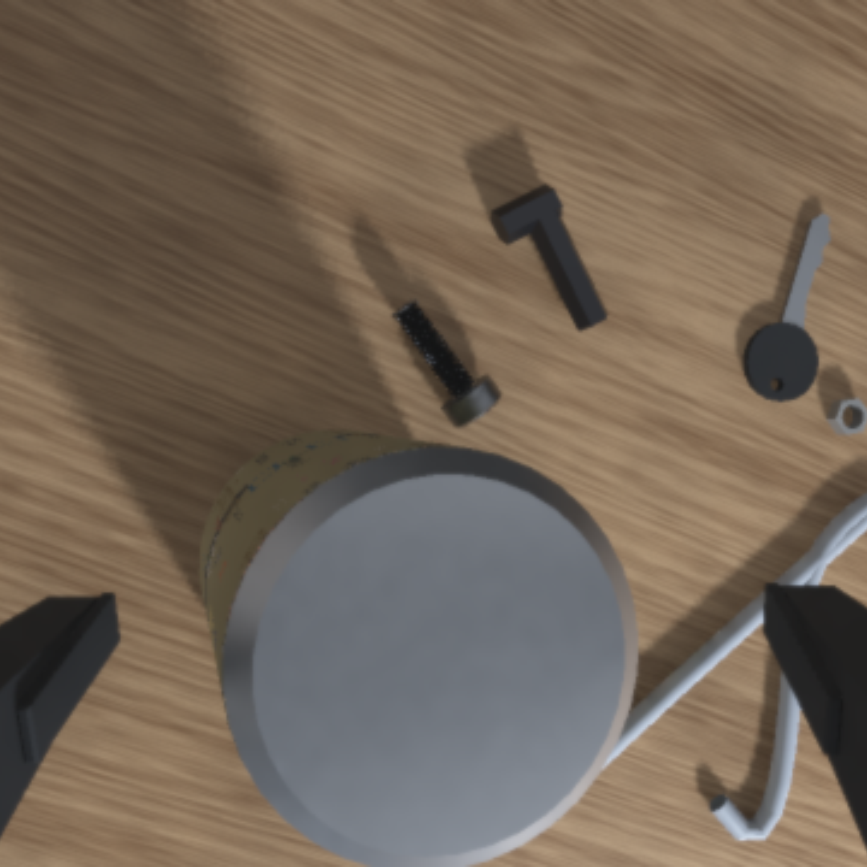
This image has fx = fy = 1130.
Input: Which is closer to your fingertips, the key at (788,335) or the point at (49,393)?
Output: The point at (49,393)
Input: Is the pointing axis of your fingers within 21 mm of the bolt at (449,369)?
Output: Yes
Input: What forward advance puts the fingertips level with the nut at (858,415)?
Output: 154 mm
Input: Looking down the gripper's axis, how far ahead of the tips is the hex key at (552,249)?
Output: 135 mm
Input: how to center the jaws on the can at (415,644)? left or right, up or down, how much
Output: Left 3 mm, down 2 mm
